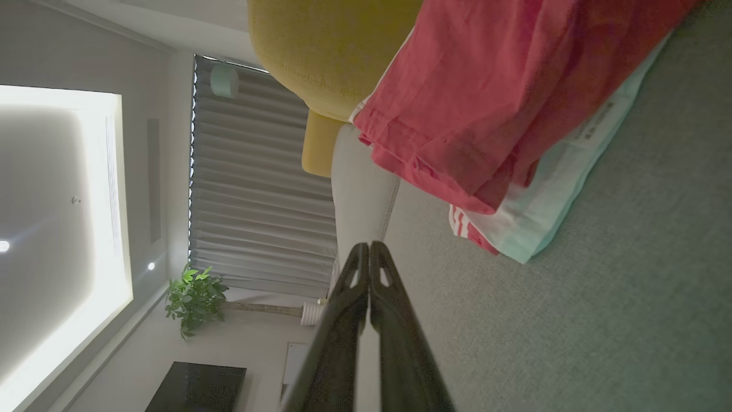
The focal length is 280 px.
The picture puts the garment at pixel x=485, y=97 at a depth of 0.14 m.
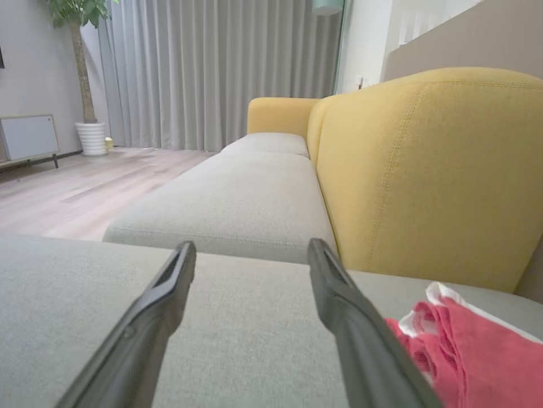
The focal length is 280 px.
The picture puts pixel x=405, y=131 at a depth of 0.47 m.
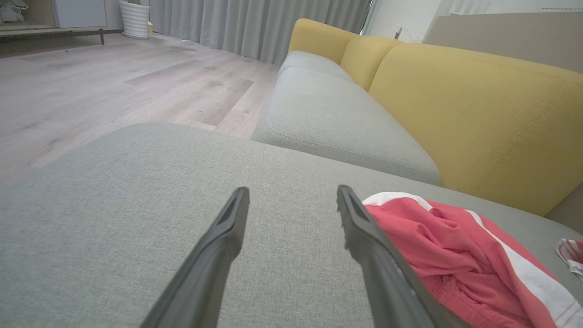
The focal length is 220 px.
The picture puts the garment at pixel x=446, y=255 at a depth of 0.20 m.
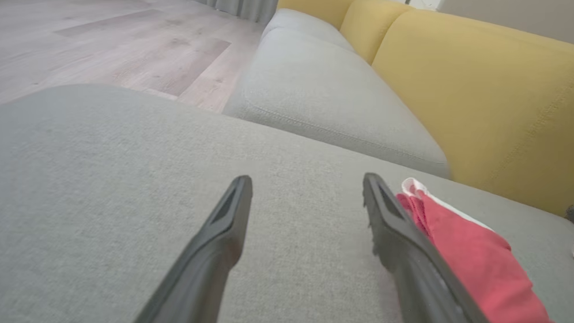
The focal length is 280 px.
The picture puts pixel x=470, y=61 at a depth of 0.76 m.
